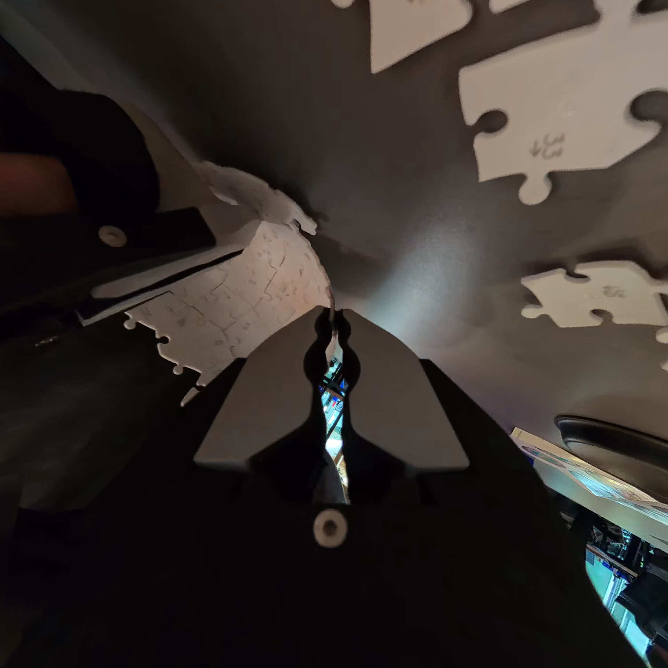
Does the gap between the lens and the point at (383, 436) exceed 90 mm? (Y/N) N
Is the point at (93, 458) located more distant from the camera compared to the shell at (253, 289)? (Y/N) Y
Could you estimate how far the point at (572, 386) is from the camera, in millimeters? Approx. 143 mm
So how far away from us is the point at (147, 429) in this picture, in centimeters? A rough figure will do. Approx. 34 cm
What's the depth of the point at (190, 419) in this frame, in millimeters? Approx. 73 mm
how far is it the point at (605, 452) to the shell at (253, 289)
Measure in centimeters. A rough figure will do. Approx. 24 cm
